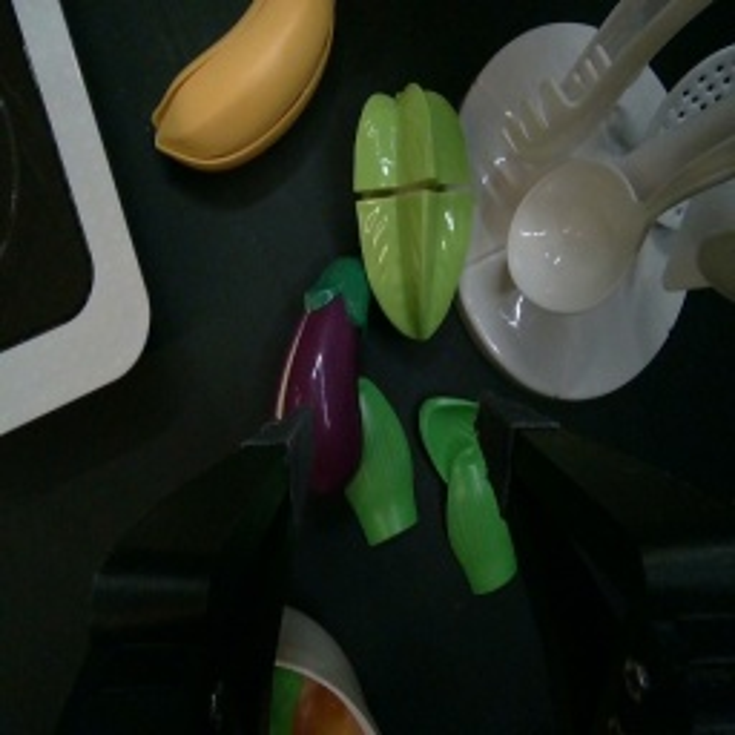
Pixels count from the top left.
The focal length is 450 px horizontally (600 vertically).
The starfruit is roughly 4.8 centimeters across.
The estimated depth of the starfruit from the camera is 17.6 centimeters.
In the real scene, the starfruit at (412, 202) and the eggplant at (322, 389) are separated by 6.5 centimeters, point to point.
